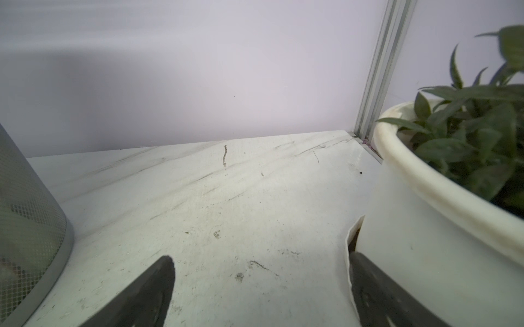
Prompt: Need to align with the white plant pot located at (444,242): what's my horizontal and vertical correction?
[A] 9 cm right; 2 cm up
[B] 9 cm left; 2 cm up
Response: A

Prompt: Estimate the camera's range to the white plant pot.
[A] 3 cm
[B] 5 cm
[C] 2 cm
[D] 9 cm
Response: D

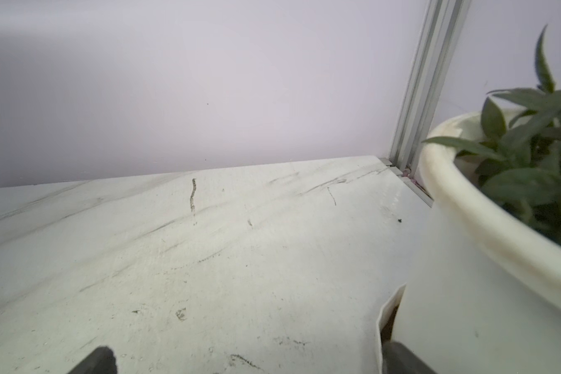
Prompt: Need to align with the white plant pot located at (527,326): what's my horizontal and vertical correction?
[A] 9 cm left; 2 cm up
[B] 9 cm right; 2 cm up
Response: B

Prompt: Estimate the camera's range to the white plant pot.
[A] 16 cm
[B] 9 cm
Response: B

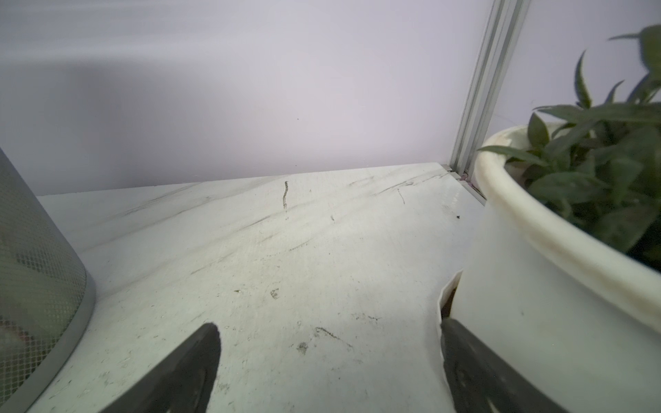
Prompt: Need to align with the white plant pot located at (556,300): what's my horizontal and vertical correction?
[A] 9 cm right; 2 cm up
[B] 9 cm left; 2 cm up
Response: A

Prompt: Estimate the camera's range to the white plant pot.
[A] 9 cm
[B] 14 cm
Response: A

